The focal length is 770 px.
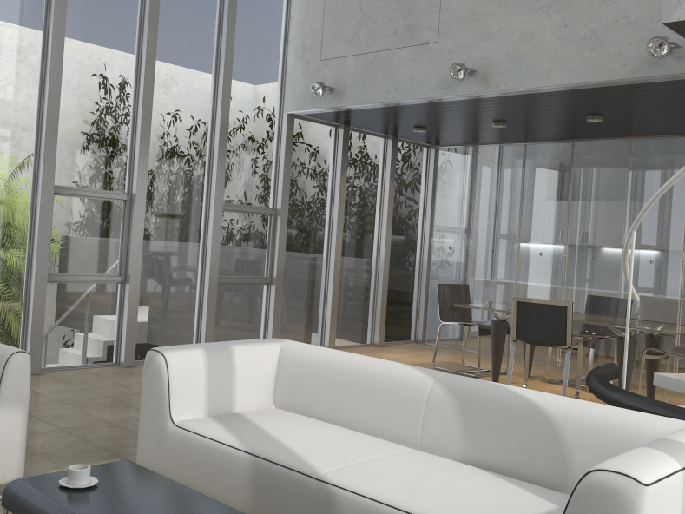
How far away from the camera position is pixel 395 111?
7964mm

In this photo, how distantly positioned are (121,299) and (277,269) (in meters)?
1.88

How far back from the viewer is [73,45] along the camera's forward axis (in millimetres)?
6715

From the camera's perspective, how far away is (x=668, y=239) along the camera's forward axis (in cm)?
832

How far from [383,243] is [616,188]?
9.43 feet

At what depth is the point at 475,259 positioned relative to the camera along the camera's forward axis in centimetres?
996

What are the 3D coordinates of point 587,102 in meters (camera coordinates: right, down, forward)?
(2.18, -1.37, 6.85)

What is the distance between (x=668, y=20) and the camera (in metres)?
4.42

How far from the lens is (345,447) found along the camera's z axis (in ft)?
11.4

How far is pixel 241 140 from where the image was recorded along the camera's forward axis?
26.8ft

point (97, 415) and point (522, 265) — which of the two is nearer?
point (97, 415)

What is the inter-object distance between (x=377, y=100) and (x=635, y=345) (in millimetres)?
3309

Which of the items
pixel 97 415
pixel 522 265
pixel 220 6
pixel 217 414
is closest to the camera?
pixel 217 414

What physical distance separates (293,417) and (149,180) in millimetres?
4050

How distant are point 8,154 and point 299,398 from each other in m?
3.76

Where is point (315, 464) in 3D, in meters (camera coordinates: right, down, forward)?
(-0.11, 0.86, 3.23)

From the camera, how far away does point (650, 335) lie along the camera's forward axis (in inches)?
289

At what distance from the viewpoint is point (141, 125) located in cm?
714

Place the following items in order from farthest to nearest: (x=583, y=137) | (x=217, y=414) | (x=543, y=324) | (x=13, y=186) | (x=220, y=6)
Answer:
(x=583, y=137) → (x=220, y=6) → (x=543, y=324) → (x=13, y=186) → (x=217, y=414)

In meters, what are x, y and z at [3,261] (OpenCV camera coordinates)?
(-2.84, 0.04, 6.40)

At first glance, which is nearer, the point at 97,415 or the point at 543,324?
the point at 97,415

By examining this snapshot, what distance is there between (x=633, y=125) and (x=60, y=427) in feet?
20.0

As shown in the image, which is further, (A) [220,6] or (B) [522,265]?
(B) [522,265]
